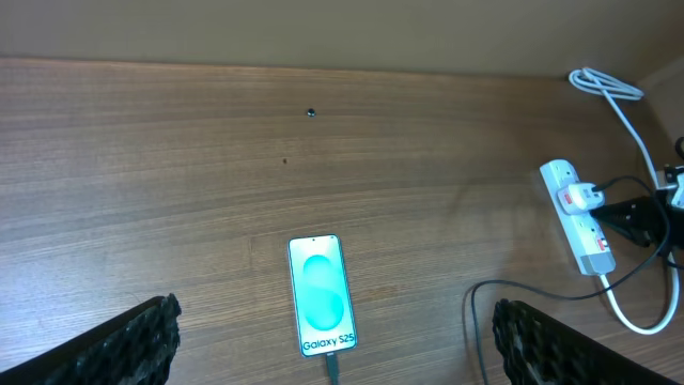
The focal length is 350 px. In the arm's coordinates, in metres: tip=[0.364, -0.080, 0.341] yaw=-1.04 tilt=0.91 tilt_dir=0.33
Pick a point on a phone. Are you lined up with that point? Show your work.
Phone: pixel (326, 327)
Where the gripper would land if it went straight down: (265, 342)
Error right in the image ≈ 0.072 m
Error up in the image ≈ 0.018 m
Image right, in the arm's axes = (cos(yaw), sin(yaw)) = (cos(-1.04), sin(-1.04)) = (0.506, -0.862)
Image up, in the arm's axes = (-sin(yaw), cos(yaw)) = (0.862, 0.506)
Move = error right × image right + error up × image up = 0.072 × (0.506, -0.862) + 0.018 × (0.862, 0.506) = (0.052, -0.053) m
Target = tip + move = (0.364, -0.080) + (0.052, -0.053) = (0.416, -0.133) m
Length of the move = √(0.052² + (-0.053)²) = 0.074 m
Lined up (within 0.02 m)? 0.074 ≥ 0.02, so no
